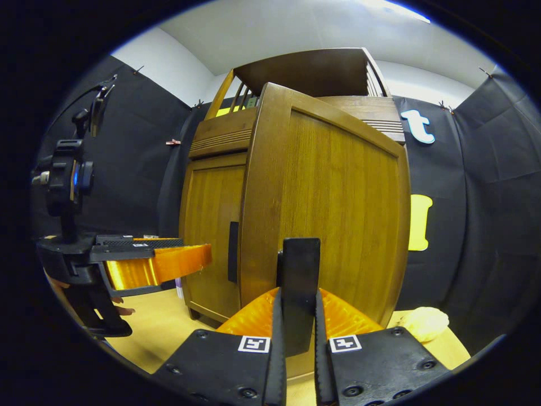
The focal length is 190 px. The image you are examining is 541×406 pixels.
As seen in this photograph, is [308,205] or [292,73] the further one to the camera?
[292,73]

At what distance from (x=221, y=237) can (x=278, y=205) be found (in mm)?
302

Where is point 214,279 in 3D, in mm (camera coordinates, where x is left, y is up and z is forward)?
(152, -223, 420)

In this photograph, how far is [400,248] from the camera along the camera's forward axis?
24.3 cm

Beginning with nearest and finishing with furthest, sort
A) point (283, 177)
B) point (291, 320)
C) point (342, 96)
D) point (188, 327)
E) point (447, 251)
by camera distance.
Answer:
point (291, 320) → point (283, 177) → point (342, 96) → point (188, 327) → point (447, 251)

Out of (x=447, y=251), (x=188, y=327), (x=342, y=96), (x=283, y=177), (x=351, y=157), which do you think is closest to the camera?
(x=283, y=177)

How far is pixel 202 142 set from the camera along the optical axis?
48.3 centimetres

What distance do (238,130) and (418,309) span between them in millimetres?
905

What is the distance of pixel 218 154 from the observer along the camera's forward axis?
0.460 meters

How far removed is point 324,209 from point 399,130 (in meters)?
0.278

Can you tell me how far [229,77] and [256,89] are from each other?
0.200m

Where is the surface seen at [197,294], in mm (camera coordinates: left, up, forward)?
(233, -305, 453)

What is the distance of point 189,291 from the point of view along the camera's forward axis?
1.548 feet

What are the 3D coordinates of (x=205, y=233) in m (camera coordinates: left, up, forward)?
(0.167, -0.087, 0.437)

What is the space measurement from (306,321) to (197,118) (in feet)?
4.684

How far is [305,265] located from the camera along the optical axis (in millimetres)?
119

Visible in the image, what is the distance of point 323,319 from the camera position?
8.2cm

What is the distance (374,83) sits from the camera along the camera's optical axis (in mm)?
465

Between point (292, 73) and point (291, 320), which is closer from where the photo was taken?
point (291, 320)

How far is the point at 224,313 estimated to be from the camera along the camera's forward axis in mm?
407

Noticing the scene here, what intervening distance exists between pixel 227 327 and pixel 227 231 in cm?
34.0

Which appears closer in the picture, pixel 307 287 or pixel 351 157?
pixel 307 287

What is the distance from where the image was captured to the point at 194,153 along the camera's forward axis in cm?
48.6
